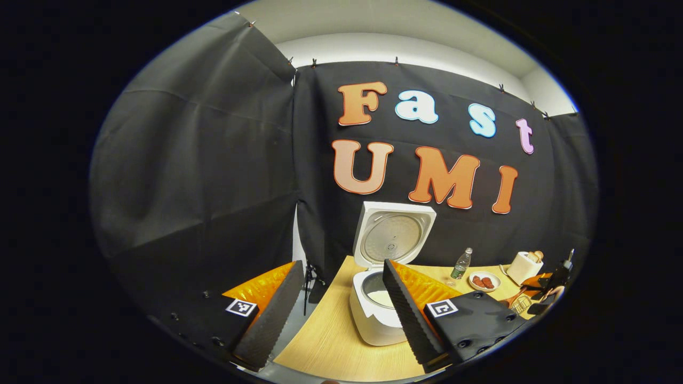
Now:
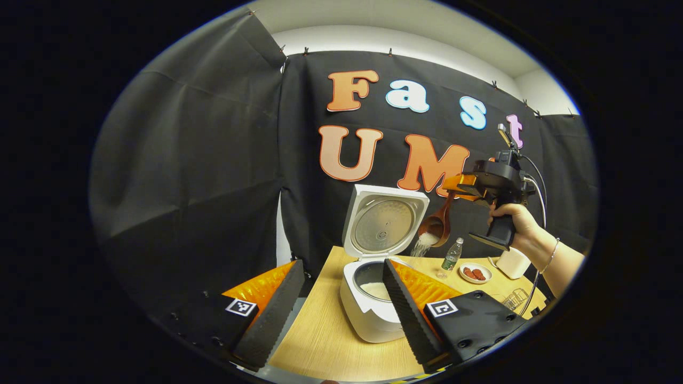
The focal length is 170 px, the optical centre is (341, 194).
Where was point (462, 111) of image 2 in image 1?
[471, 119]
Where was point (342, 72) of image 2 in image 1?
[351, 84]
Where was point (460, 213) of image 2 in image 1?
[471, 223]
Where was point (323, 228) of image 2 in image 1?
[337, 238]
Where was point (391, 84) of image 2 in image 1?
[400, 95]
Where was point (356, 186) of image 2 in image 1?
[365, 204]
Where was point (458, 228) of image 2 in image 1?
[468, 238]
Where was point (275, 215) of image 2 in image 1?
[292, 226]
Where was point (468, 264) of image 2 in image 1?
[478, 273]
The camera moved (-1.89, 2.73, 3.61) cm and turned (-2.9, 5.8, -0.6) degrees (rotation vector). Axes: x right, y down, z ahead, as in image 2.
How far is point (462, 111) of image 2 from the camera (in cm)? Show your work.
Same point in image 1: (471, 119)
Lens distortion: too large to triangulate
Depth ≈ 64.6 cm
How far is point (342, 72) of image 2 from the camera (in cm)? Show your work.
Same point in image 1: (351, 84)
Lens distortion: too large to triangulate
Depth ≈ 72.9 cm
